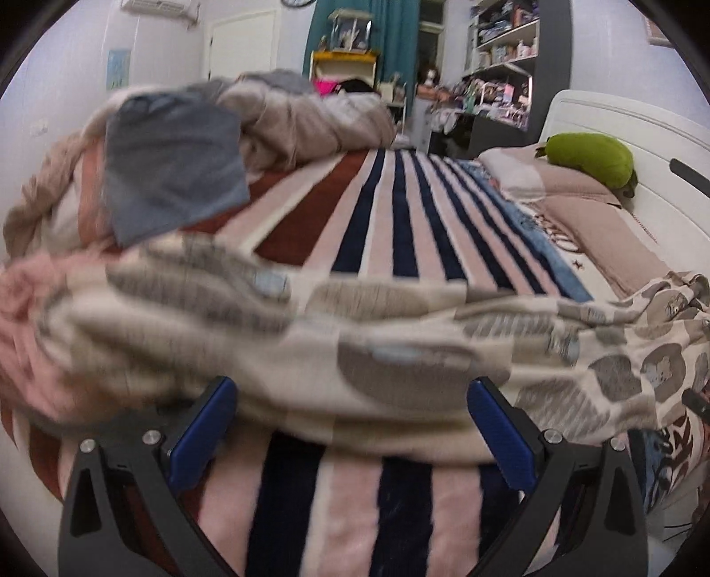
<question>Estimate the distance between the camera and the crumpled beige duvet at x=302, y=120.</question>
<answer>62.6cm</answer>
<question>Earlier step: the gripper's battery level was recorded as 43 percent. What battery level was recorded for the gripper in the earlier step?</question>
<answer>The recorded battery level was 43 percent.</answer>
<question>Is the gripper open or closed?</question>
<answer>The gripper is open, with its two jaws set well apart.</answer>
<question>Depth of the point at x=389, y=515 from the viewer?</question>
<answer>12.2cm</answer>
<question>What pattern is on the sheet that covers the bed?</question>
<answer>Multicoloured stripes</answer>
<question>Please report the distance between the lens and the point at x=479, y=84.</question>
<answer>154.4cm</answer>
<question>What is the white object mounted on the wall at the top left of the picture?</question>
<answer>It appears to be an air conditioning unit.</answer>
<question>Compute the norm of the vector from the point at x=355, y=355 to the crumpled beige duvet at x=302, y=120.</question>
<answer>72.9cm</answer>
